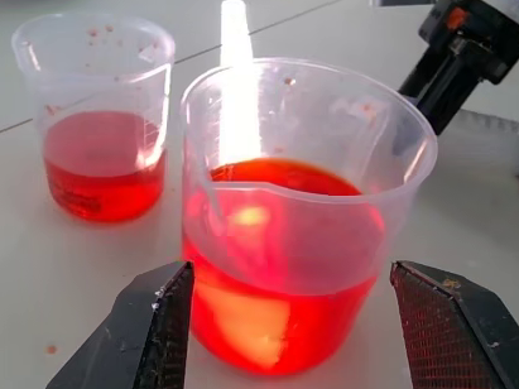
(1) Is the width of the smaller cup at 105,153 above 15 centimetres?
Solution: no
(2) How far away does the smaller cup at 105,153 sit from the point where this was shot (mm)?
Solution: 249 millimetres
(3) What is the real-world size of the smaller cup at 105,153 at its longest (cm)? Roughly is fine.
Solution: 11 centimetres
